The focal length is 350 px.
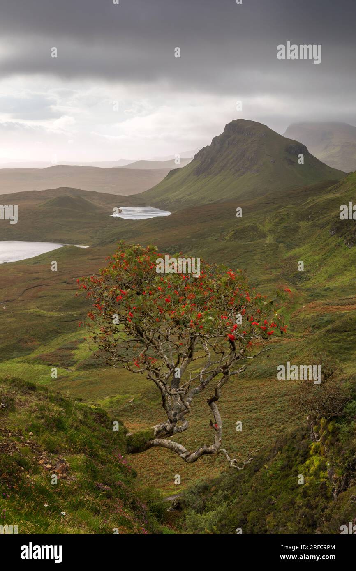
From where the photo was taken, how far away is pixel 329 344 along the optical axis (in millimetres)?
39812

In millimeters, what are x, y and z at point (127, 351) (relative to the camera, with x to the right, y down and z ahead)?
(-8142, 10581, 56875)

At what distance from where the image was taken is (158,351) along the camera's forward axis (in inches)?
710

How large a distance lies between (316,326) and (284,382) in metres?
16.3

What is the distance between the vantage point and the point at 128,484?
591 inches

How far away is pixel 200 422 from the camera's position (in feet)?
105

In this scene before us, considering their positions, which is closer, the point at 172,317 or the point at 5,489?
the point at 5,489

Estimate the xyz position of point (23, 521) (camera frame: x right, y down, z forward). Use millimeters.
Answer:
(-3542, 5396, 8117)

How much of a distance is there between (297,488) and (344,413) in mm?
3763

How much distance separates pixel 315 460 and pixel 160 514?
24.5 feet

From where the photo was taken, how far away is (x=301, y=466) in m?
16.0

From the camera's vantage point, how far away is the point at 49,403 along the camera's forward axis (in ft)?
55.9

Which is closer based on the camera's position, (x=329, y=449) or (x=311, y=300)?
(x=329, y=449)

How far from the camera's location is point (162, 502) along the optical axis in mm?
17047

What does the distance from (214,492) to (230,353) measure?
8.59 m

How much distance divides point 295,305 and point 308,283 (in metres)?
17.9

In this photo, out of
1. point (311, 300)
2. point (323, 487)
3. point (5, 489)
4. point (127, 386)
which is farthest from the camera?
point (311, 300)

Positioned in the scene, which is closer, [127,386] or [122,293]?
[122,293]

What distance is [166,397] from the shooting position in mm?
17469

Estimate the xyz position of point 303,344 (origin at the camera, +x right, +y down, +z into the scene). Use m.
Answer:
(15.71, 7.30, 44.22)

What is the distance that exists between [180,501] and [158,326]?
10.2 meters

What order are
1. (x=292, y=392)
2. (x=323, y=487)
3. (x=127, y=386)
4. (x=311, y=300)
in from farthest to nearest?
(x=311, y=300), (x=127, y=386), (x=292, y=392), (x=323, y=487)

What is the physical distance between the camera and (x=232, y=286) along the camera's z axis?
17609mm
